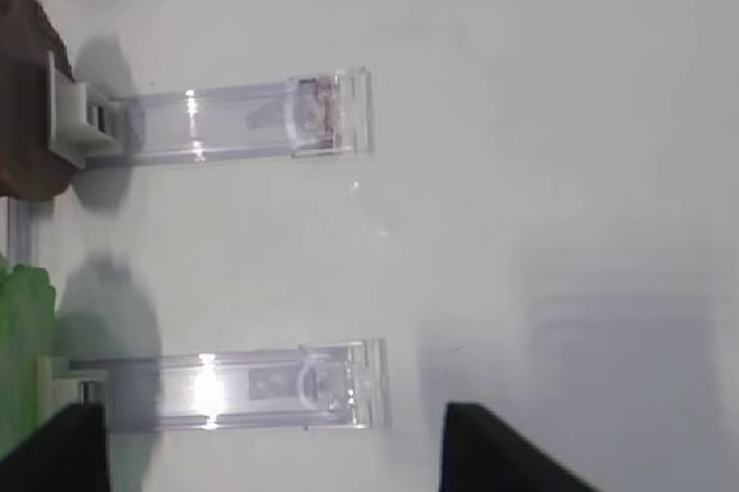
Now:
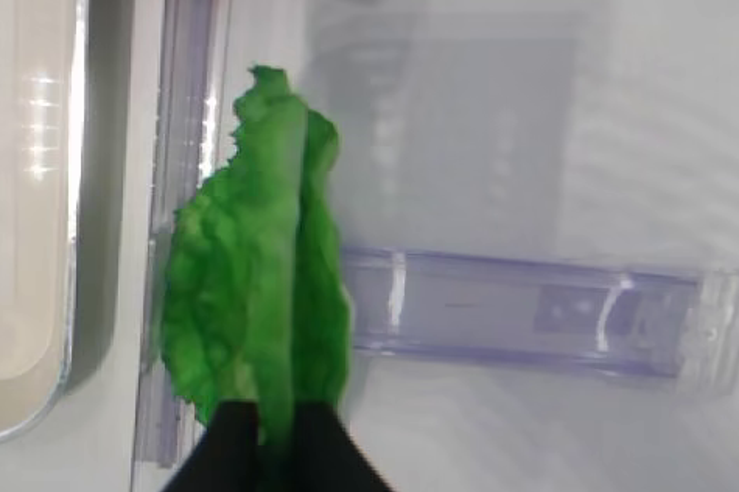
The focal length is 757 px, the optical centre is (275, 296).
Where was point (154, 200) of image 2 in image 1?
hidden
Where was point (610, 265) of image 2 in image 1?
[289, 348]
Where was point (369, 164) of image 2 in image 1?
[127, 307]
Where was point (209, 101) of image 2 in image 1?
hidden
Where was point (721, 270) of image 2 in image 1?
[363, 340]
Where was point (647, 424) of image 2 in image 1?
[345, 458]
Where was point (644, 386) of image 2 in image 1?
[335, 430]
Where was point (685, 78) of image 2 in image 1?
[304, 226]
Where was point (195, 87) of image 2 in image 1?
hidden
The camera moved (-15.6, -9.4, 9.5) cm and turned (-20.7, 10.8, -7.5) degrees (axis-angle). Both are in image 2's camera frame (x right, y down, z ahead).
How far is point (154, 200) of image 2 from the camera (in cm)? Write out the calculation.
Match in image 1: hidden, so can't triangulate
Depth by eye ≈ 22.6 cm
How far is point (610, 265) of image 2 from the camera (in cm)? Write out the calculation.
Match in image 1: (289, 348)
Lens distortion: small
Corrected for the turn = (289, 348) rotated by (20.7, -10.8, 7.5) degrees = (153, 58)
Shift in x = 153 − 610 = -457 px
Pixels from centre = 153 − 275 = -122 px
Depth = (focal length × move right − pixels from centre × move ahead) ÷ shift = (757 × (-15.6) − (-122) × 9.5) ÷ (-457) = (-11809.2 − (-1159)) ÷ (-457) = -10650.2 ÷ (-457) = 23.3 cm
